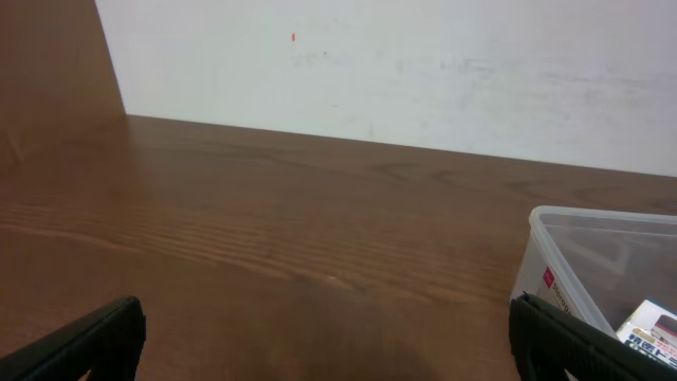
What's the left-right separation from the fingertips to the container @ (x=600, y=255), in cm?
Answer:
Just about 22.6 centimeters to the right.
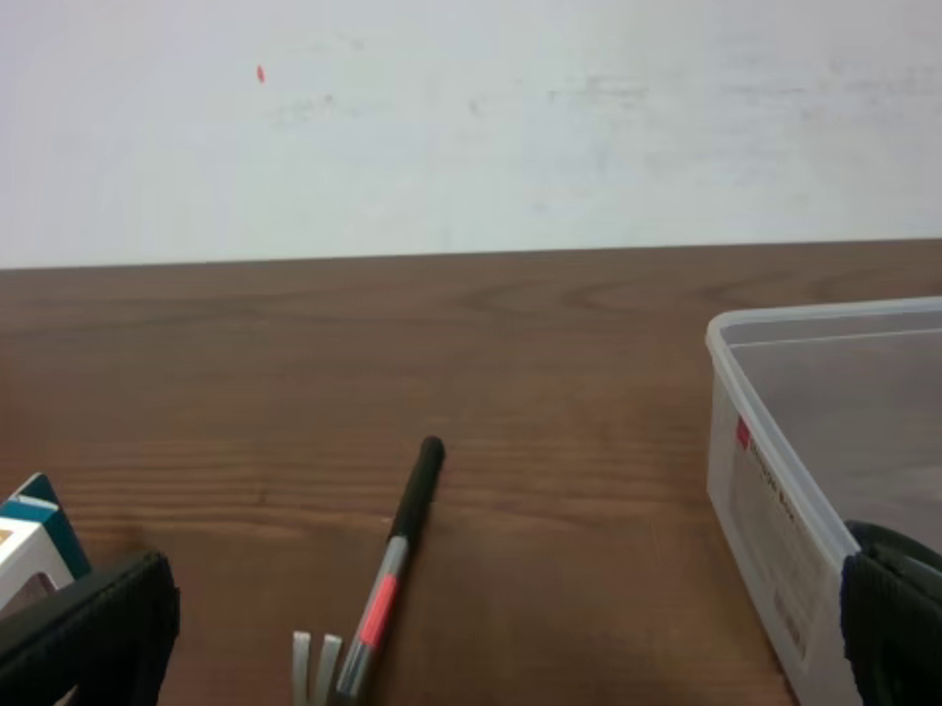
What's the left-right separation from the fingertips to the container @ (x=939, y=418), in cm?
Answer:
Just about 23.2 centimeters to the right.
